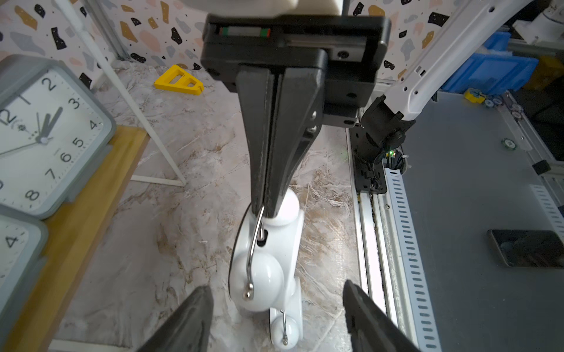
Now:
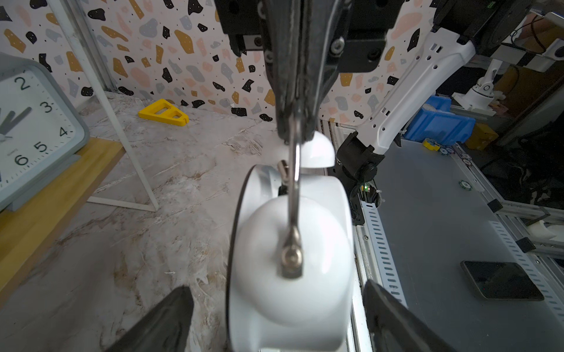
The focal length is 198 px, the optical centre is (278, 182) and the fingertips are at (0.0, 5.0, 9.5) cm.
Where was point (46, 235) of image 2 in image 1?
[100, 222]
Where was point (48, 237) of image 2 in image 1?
[102, 224]
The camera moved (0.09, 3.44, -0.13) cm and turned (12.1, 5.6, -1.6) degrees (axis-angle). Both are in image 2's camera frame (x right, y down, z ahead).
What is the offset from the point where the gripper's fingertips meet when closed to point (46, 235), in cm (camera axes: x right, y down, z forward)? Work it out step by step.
Match in image 1: (100, 222)
Lens distortion: small
Corrected for the turn = (100, 222) rotated by (-12.1, -5.6, 1.6) degrees = (45, 269)
Shift in y = 269 - 235 = 34 px
Pixels from centre = 269 - 182 = 87 px
Depth = (focal length · move down - pixels from centre · move ahead) / shift = (198 · 3.44 - 87 · (-0.13)) / 34 = (681.12 - (-11.31)) / 34 = 692.43 / 34 = 20.4 cm
Right of the camera ≈ -24.1 cm
Down from the camera ≈ 5.0 cm
Offset = (right, down, depth) - fingertips = (-24.1, 5.0, 20.4) - (0.0, 5.0, 9.5) = (-24.1, 0.0, 10.9) cm
If I closed now, would that point be between the fingertips? no
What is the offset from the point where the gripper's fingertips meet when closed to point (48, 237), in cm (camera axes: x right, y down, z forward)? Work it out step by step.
Match in image 1: (102, 224)
Lens distortion: small
Corrected for the turn = (102, 224) rotated by (-12.1, -5.6, 1.6) degrees = (47, 271)
Shift in y = 271 - 237 = 34 px
Pixels from centre = 271 - 182 = 89 px
Depth = (focal length · move down - pixels from centre · move ahead) / shift = (198 · 3.44 - 89 · (-0.13)) / 34 = (681.12 - (-11.57)) / 34 = 692.69 / 34 = 20.4 cm
Right of the camera ≈ -23.9 cm
Down from the camera ≈ 5.2 cm
Offset = (right, down, depth) - fingertips = (-23.9, 5.2, 20.4) - (0.0, 5.0, 9.5) = (-23.9, 0.2, 10.9) cm
If I closed now, would that point be between the fingertips? no
